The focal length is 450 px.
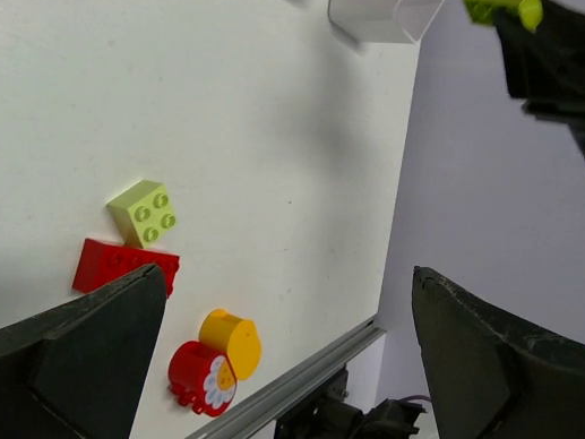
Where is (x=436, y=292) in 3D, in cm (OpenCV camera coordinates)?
(4.0, 2.0, 12.1)

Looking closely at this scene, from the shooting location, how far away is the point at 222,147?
358mm

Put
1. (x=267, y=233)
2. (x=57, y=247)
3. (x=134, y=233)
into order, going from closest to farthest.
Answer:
(x=57, y=247)
(x=134, y=233)
(x=267, y=233)

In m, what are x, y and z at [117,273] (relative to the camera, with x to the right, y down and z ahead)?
(-0.106, 0.032, 0.269)

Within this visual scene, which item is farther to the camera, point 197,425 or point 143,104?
point 197,425

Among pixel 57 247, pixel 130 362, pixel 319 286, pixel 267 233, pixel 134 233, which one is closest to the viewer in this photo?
pixel 130 362

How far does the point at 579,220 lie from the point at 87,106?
71.0 cm

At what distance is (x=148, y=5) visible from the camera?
275mm

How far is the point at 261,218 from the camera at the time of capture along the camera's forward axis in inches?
16.77

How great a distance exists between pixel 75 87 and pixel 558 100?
352 millimetres

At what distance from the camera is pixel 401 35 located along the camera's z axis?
0.473 meters

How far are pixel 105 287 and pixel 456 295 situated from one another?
0.298 ft

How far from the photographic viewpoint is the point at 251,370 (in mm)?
398

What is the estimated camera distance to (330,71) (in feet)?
1.602

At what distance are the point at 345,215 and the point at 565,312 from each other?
16.17 inches

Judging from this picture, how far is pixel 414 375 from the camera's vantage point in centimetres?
82.9

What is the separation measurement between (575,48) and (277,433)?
498 mm

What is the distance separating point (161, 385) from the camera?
349 millimetres

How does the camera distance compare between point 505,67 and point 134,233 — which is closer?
point 134,233

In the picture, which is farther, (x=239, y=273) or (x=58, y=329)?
(x=239, y=273)

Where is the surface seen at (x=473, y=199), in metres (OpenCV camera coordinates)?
(0.312, -0.034, 0.756)

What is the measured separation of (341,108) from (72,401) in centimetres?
47.6

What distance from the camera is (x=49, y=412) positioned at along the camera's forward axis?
83 millimetres
